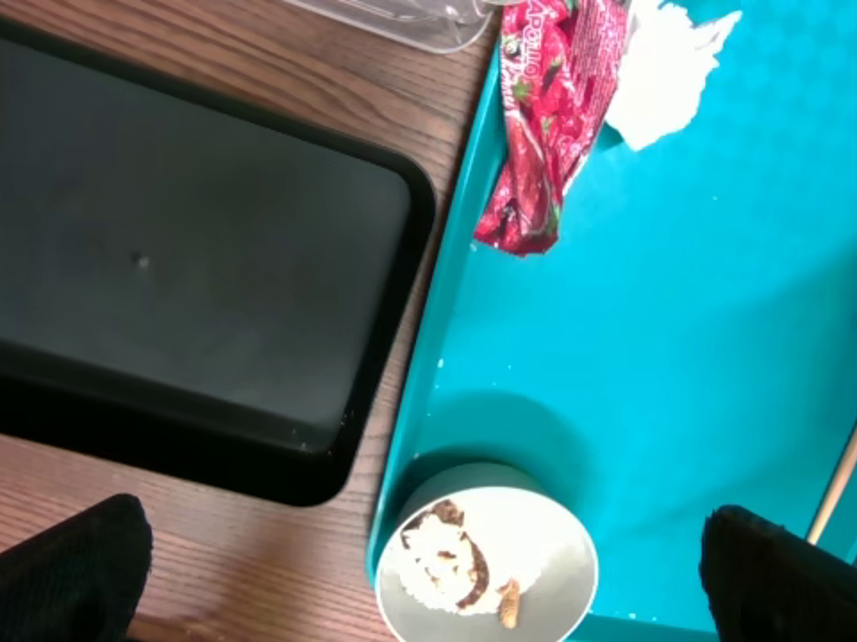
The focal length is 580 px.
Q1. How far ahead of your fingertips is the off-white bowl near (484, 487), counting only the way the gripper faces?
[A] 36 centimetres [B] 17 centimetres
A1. [B] 17 centimetres

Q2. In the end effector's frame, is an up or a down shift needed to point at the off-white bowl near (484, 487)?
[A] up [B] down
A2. [B] down

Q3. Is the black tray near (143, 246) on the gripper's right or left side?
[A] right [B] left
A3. [B] left

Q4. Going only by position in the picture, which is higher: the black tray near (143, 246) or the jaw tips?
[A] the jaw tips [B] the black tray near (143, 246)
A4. [B] the black tray near (143, 246)

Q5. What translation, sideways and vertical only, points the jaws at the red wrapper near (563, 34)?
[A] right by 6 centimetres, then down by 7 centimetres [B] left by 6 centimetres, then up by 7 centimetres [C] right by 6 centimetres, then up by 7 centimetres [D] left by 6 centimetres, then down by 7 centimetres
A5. [C] right by 6 centimetres, then up by 7 centimetres

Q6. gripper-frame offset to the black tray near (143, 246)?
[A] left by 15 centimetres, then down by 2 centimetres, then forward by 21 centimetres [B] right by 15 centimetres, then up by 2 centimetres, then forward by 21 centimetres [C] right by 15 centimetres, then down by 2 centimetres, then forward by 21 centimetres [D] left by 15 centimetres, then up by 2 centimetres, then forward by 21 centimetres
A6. [A] left by 15 centimetres, then down by 2 centimetres, then forward by 21 centimetres

